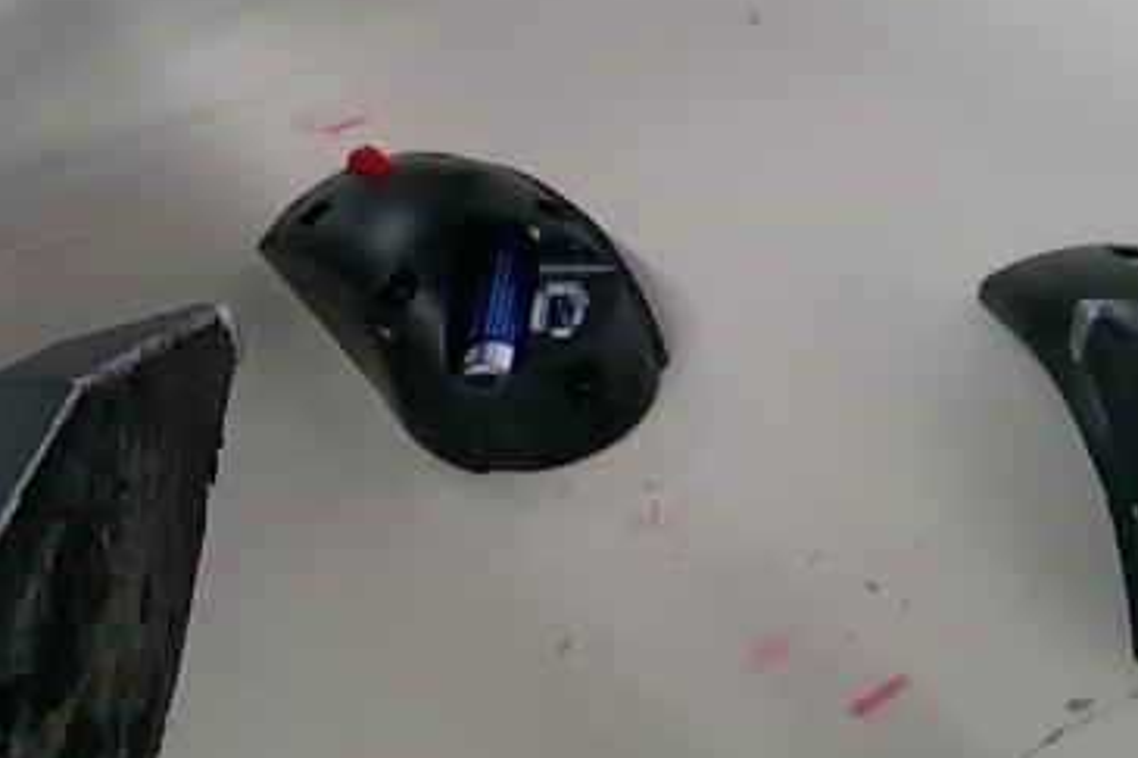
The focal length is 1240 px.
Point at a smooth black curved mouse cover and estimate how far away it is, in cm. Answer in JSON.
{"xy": [391, 251], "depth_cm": 26.7}
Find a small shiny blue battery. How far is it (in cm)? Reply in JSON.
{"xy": [500, 304], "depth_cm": 25.6}
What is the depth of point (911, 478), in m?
0.237
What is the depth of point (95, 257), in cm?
32.5
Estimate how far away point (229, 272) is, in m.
0.315
